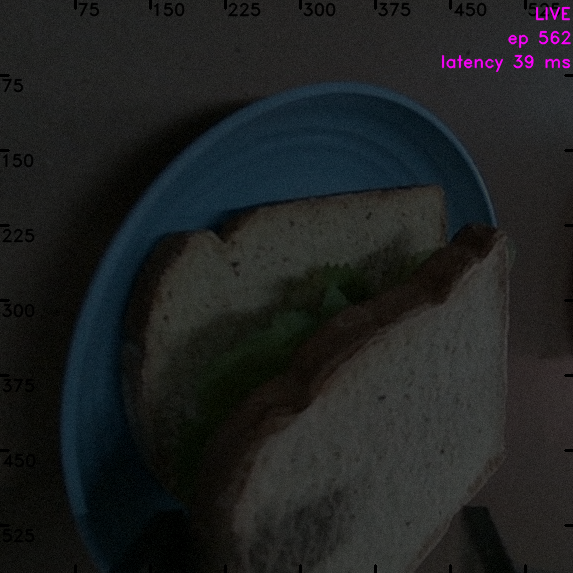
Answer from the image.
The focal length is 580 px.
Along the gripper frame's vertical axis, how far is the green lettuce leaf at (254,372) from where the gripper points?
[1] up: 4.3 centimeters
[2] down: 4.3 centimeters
1
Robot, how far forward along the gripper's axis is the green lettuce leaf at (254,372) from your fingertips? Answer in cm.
1.0 centimeters.
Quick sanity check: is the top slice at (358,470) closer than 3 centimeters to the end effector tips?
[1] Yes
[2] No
1
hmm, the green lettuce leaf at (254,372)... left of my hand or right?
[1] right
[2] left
2
